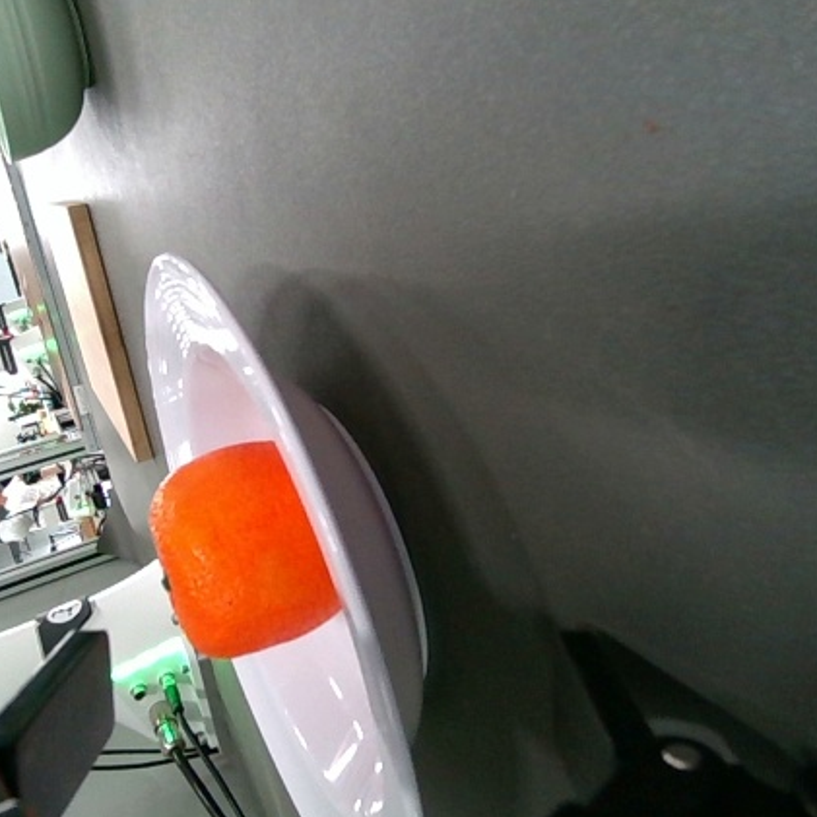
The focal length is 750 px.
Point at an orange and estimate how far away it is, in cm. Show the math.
Position in the image: (243, 550)
Edges: (203, 458), (273, 646)
Apparent size = √((273 - 203)² + (646 - 458)²) = 201 px
Actual size ≈ 5.6 cm
Distance = focal length · actual size / apparent size = 750 · 5.6 / 201 = 20.9 cm
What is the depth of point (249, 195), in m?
0.249
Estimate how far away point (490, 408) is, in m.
0.153
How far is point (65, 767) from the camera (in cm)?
12.9
